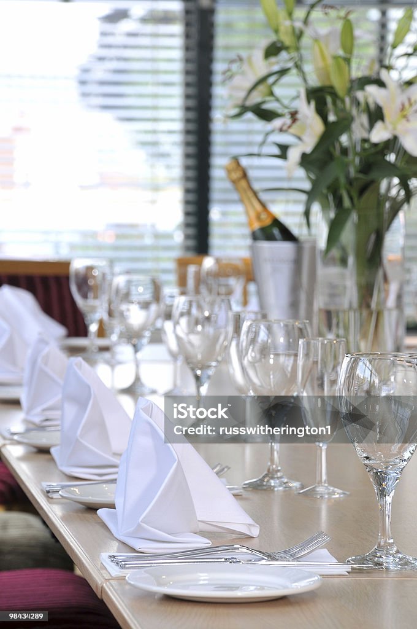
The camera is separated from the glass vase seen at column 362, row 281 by 2.24 m.
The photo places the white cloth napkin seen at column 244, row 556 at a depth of 1.23 m.
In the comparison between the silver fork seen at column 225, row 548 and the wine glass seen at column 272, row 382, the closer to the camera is the silver fork.
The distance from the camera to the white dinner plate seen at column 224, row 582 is 1.15 m.
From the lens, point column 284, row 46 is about 2.36 m away.
